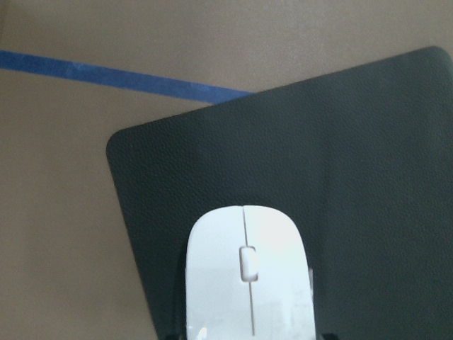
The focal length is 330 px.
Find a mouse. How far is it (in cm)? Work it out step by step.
Location: (249, 292)
Edges: (185, 272), (308, 272)
Size in pixels = 308 - 185 = 123 px
True size ~ 5.5 cm
Distance = focal length * true size / size in pixels = 330 * 5.5 / 123 = 14.8 cm
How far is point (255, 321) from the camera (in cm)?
13.8
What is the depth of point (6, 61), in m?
0.17
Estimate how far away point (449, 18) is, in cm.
19.9
